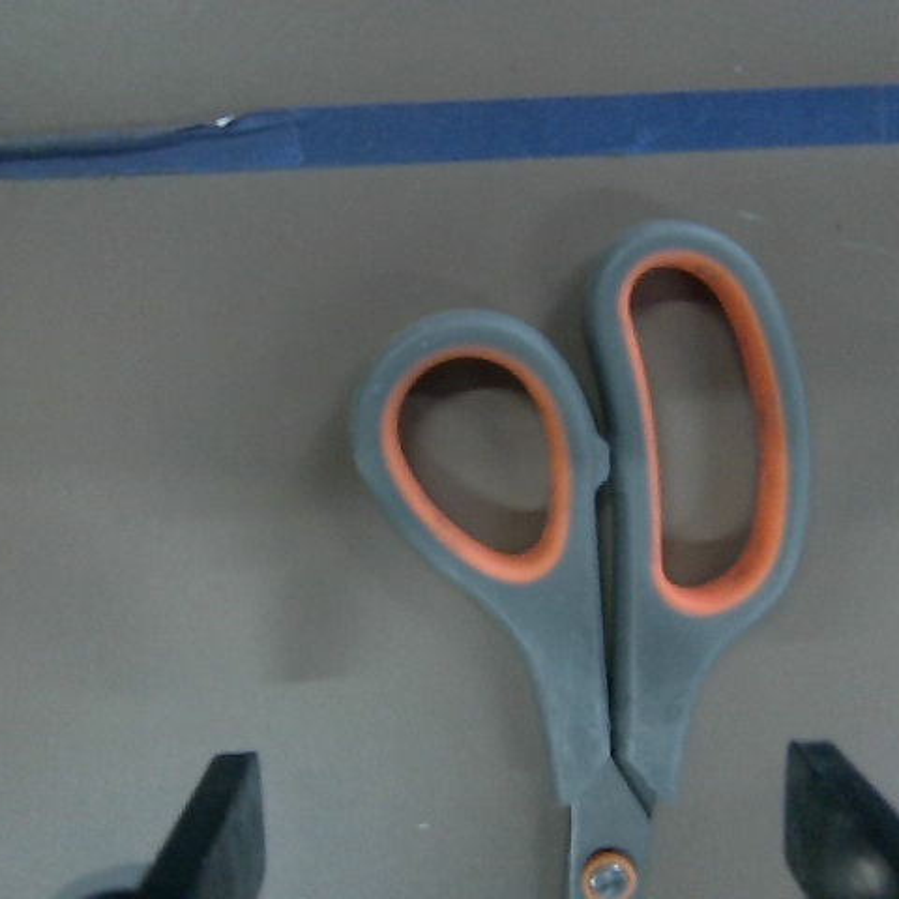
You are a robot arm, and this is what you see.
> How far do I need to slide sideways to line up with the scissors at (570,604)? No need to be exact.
9 millimeters to the right
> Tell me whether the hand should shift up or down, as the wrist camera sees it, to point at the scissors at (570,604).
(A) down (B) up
B
